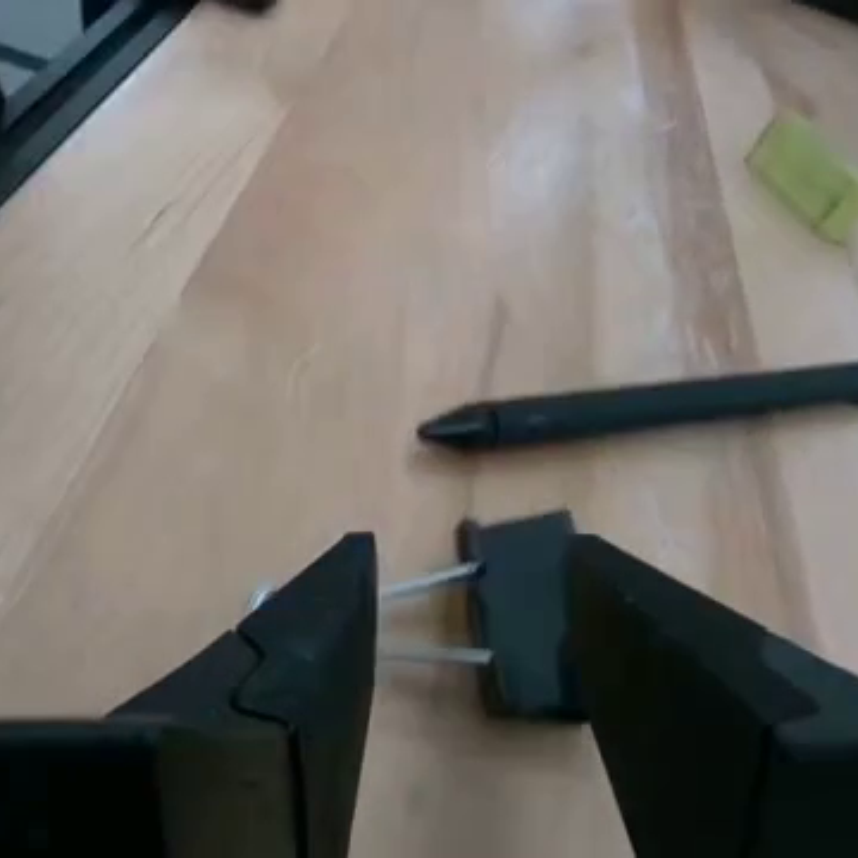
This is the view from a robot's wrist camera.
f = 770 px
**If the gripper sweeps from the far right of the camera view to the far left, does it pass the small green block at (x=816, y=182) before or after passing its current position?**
Before.

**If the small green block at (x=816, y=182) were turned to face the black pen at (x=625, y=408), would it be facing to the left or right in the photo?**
Left.

